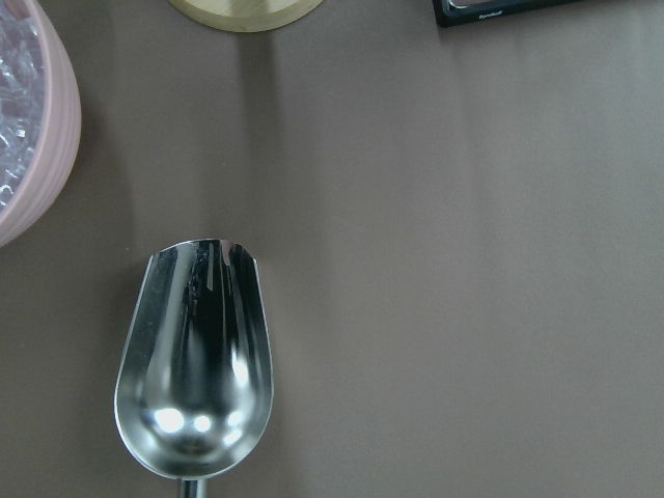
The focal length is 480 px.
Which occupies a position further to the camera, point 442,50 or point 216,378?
point 442,50

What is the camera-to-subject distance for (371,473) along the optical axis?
33.8 centimetres

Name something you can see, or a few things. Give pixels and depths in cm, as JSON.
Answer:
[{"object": "steel scoop", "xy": [195, 363], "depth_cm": 30.8}]

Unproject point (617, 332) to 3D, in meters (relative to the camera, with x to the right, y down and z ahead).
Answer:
(0.201, 0.060, 0.339)

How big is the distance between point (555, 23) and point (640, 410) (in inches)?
11.08

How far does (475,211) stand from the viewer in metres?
0.339

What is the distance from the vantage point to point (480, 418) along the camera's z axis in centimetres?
33.9

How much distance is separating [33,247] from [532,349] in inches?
14.17

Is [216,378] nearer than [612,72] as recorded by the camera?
Yes

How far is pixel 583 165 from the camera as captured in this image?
0.339 metres

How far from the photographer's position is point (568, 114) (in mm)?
340

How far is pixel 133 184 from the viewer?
0.339m

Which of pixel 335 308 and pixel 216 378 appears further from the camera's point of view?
pixel 335 308

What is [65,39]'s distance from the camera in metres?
0.339

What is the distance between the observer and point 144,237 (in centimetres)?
33.9

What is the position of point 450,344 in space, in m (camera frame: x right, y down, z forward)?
(0.083, 0.069, 0.339)

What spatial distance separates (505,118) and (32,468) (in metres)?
0.417

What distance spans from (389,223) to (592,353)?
6.71 inches
